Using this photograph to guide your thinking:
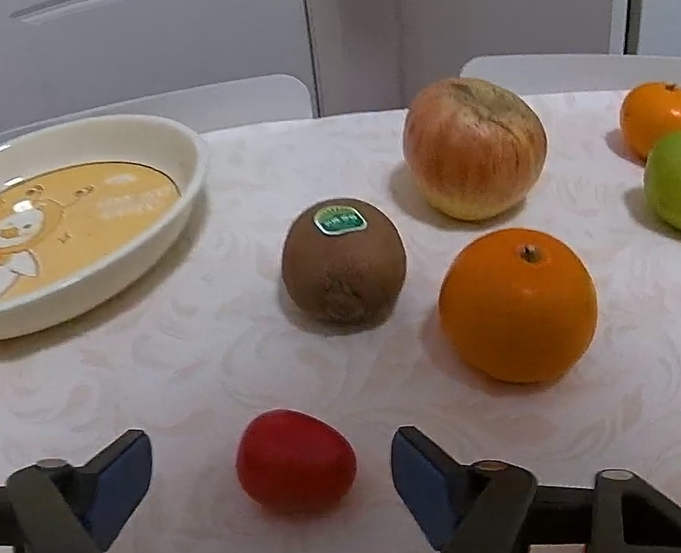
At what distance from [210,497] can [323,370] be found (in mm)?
64

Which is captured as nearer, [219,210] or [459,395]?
[459,395]

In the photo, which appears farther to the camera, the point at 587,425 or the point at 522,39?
the point at 522,39

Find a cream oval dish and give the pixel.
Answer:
[32, 231]

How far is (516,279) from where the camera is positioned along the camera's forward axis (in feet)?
0.60

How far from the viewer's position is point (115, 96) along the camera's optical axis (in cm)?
116.8

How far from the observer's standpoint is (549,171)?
1.043 ft

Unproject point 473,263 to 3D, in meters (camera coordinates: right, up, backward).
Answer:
(0.045, 0.005, -0.191)

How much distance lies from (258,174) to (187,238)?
0.222 feet

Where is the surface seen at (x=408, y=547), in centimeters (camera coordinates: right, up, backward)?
(2.1, -7.8, -15.4)

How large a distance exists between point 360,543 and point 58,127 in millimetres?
324

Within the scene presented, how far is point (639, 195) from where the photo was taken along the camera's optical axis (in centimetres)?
29.6

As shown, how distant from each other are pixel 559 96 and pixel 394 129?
0.14 m

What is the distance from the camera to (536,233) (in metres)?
0.20

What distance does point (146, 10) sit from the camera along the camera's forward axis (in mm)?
1065

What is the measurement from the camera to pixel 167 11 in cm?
107.5

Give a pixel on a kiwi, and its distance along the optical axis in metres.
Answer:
(343, 262), 0.210 metres

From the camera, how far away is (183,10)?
3.555 ft

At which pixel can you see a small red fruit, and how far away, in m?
(296, 461), 0.154 m

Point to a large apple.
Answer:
[473, 148]
